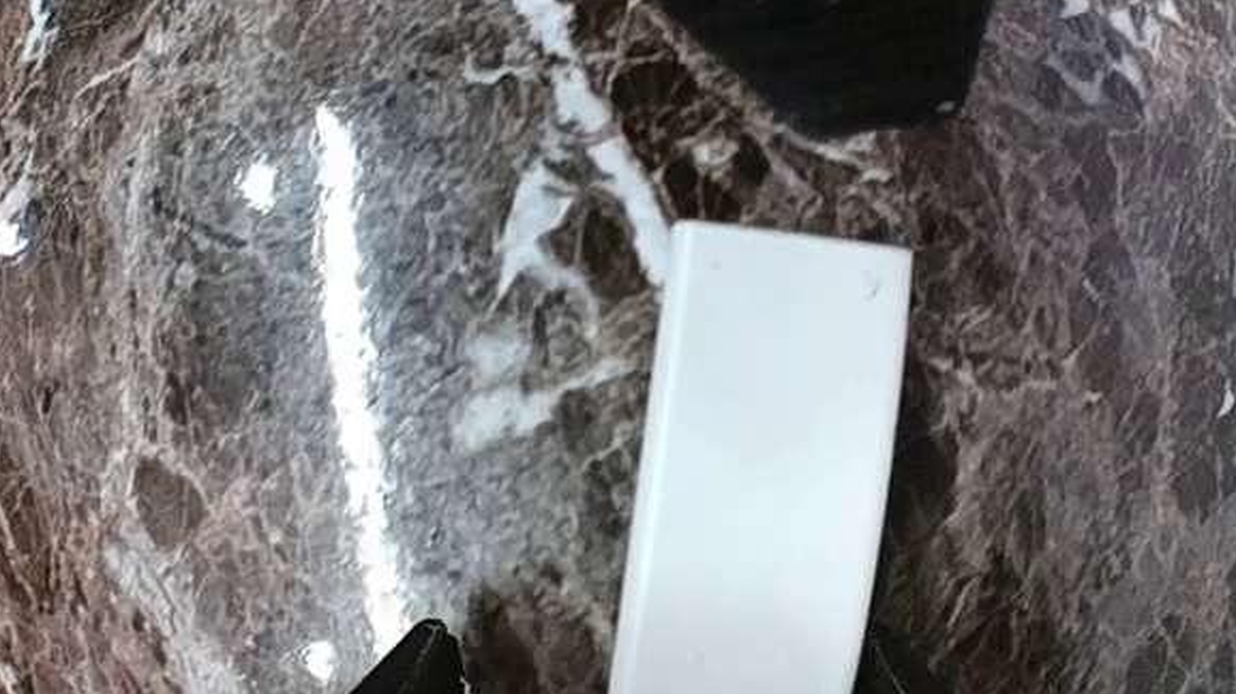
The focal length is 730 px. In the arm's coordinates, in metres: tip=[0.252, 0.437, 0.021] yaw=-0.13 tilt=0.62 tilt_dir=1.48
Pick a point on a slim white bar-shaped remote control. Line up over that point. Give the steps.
Slim white bar-shaped remote control: pixel (767, 448)
Spot straight below the gripper: (653, 661)
Error right in the image ≈ 0.014 m
Error up in the image ≈ 0.032 m
Image right, in the arm's axes = (cos(yaw), sin(yaw)) = (cos(-0.13), sin(-0.13)) = (0.992, -0.130)
Image up, in the arm's axes = (-sin(yaw), cos(yaw)) = (0.130, 0.992)
Move = error right × image right + error up × image up = 0.014 × (0.992, -0.130) + 0.032 × (0.130, 0.992) = (0.018, 0.030) m
Target = tip + move = (0.252, 0.437) + (0.018, 0.030) = (0.270, 0.467) m
Distance to move = √(0.018² + 0.030²) = 0.035 m
Already lined up (within 0.02 m)? 0.035 ≥ 0.02, so no
